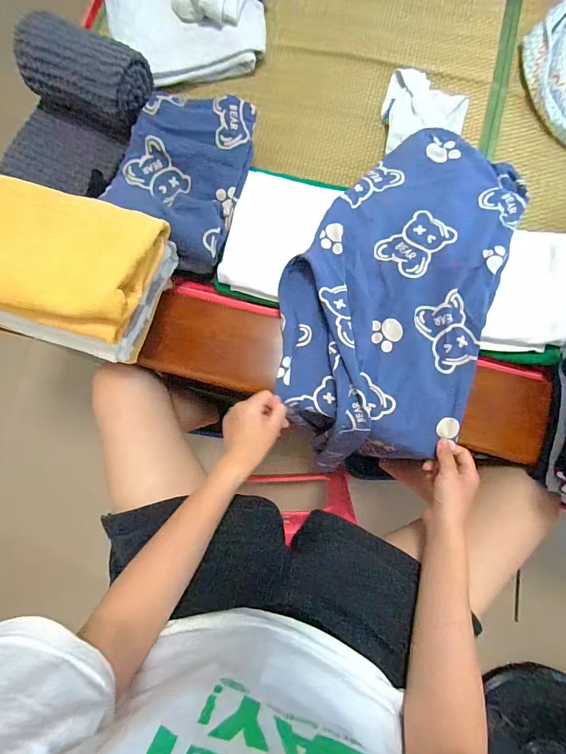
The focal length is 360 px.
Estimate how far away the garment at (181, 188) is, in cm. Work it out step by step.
Edges: (241, 99), (179, 271)
Real size ≈ 27.2 cm
Size in the image = sqrt((241 - 179)^2 + (271 - 99)^2) = 183 px
Depth = focal length * real size / size in the image = 360 * 27.2 / 183 = 53.5 cm
